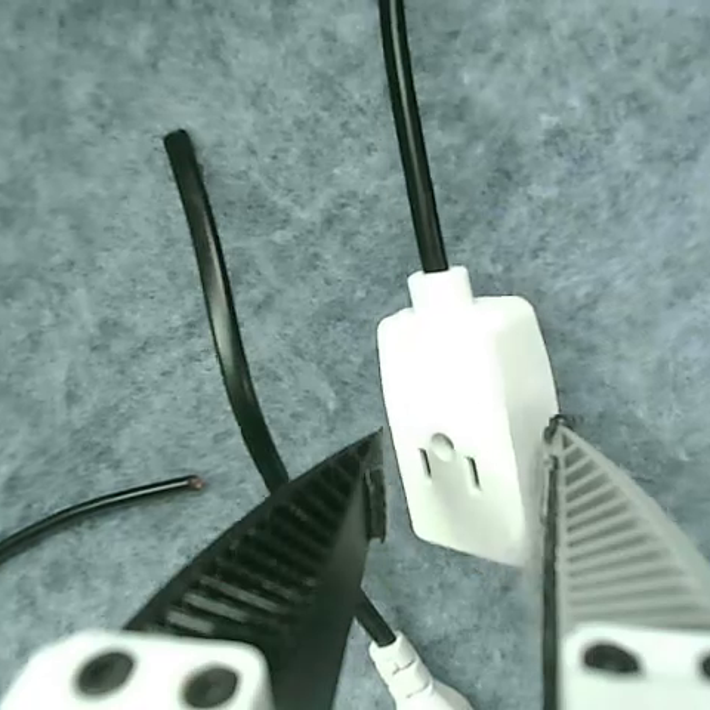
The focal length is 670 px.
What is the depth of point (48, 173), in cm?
13.9
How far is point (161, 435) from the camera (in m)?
0.154
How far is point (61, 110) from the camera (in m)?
0.135
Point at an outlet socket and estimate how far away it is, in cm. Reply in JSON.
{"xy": [466, 429], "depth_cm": 11.5}
